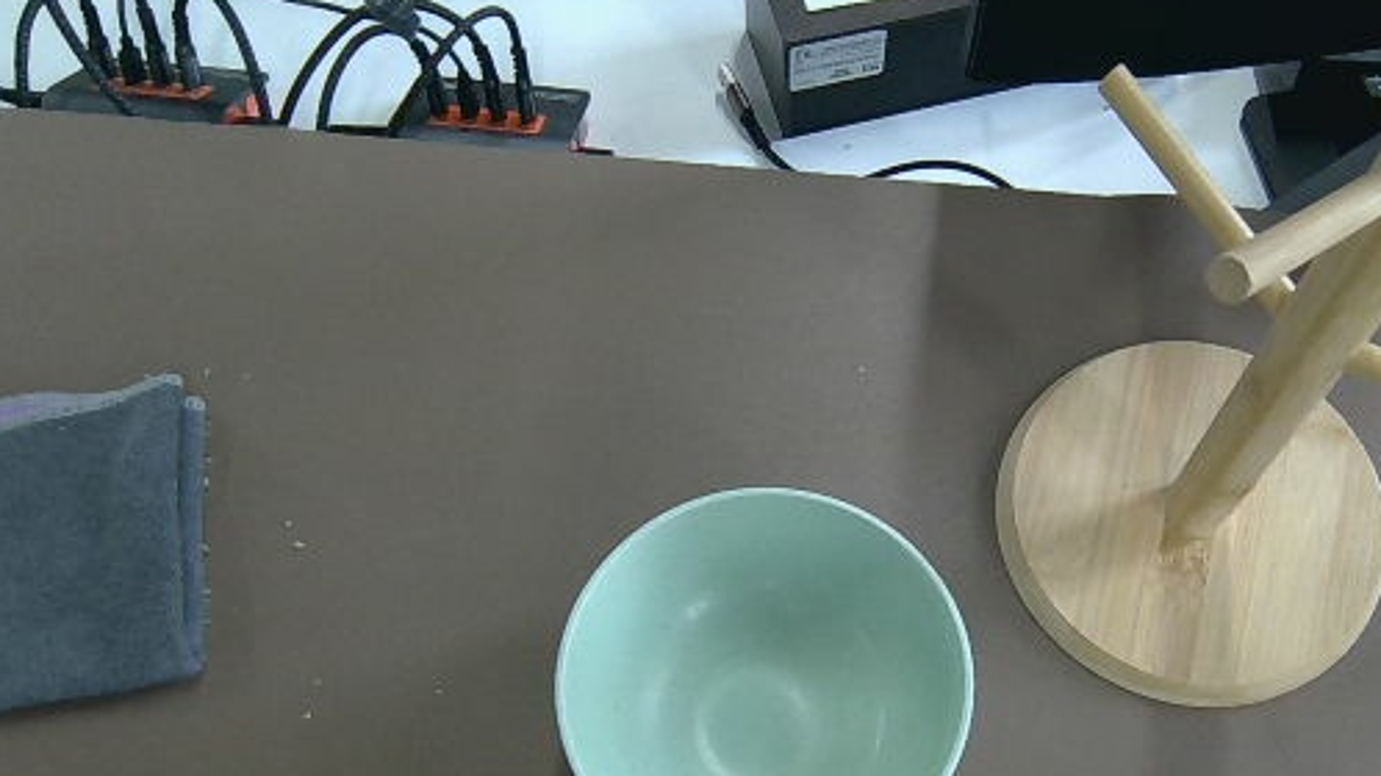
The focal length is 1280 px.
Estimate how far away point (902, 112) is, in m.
0.691
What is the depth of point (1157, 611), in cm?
47.2
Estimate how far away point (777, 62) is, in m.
0.652
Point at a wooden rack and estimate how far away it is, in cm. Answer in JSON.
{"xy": [1199, 514], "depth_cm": 46.4}
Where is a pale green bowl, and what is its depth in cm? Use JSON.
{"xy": [763, 688], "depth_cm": 45.6}
